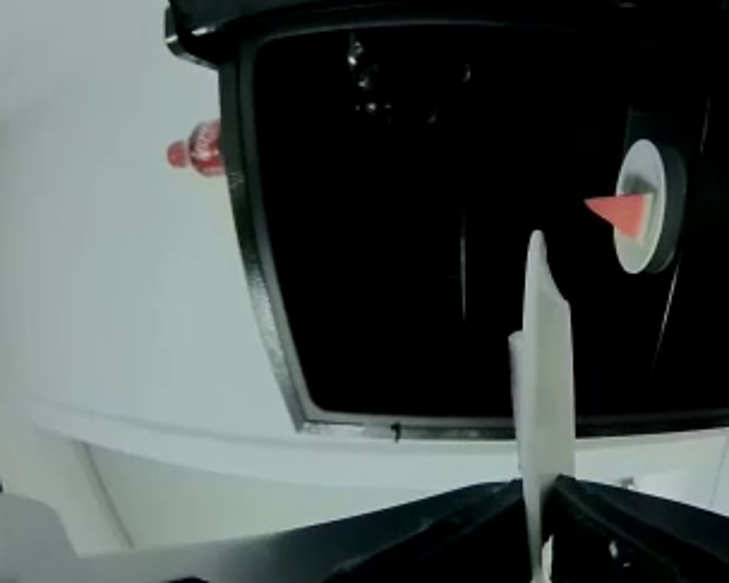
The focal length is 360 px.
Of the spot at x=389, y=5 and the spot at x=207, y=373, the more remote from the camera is the spot at x=207, y=373.
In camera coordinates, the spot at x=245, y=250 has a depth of 320 millimetres.
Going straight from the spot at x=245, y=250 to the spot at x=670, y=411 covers 411 millimetres.
